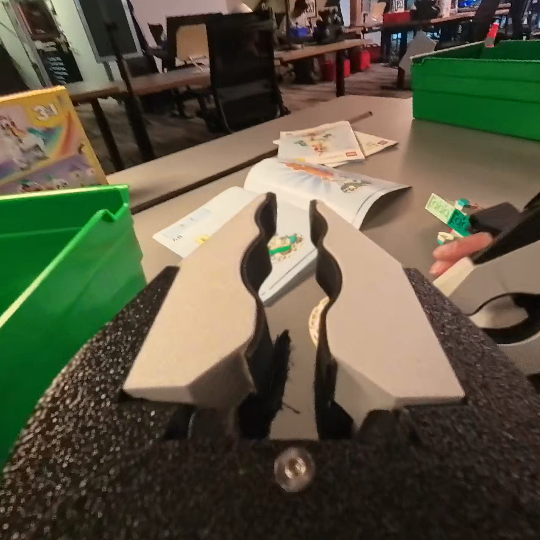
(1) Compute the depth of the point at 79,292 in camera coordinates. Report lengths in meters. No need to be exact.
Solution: 0.17 meters.
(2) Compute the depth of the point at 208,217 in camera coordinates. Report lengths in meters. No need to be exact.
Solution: 0.37 meters.
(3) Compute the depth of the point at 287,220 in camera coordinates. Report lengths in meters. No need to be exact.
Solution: 0.33 meters.
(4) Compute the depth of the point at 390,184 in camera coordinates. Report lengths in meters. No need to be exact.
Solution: 0.38 meters.
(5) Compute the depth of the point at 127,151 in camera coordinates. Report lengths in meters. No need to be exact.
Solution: 3.29 meters.
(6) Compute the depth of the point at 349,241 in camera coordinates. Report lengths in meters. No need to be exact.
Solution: 0.10 meters.
